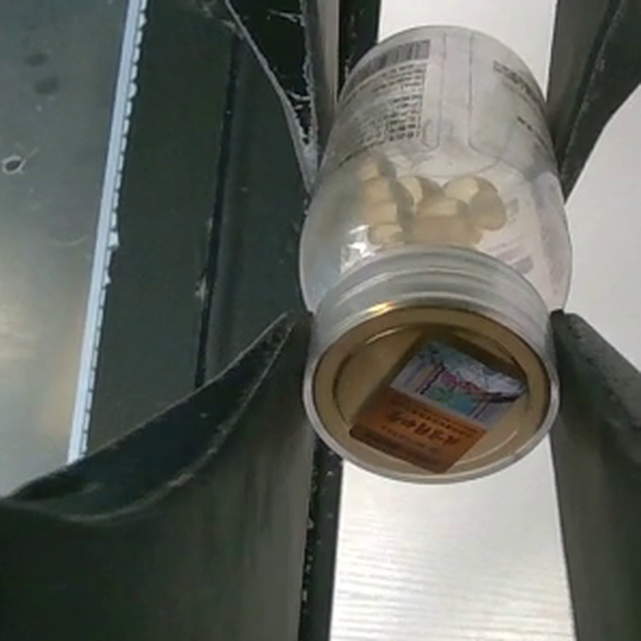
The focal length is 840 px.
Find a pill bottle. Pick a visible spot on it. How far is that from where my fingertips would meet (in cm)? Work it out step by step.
Where the fingertips would meet: pixel (433, 331), depth: about 14.9 cm
Pill bottle: pixel (438, 258), depth: about 13.1 cm
Forward = object depth - fingertip depth = 13.1 - 14.9 = -1.8 cm
Right of the fingertips: about 0.1 cm
Down from the fingertips: about -1.4 cm
Straight-line distance = sqrt(forward^2 + right^2 + down^2) = sqrt((-1.8)^2 + 0.1^2 + (-1.4)^2) = 2.3 cm
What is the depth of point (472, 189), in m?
0.147
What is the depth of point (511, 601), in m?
0.404
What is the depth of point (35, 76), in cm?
49.6
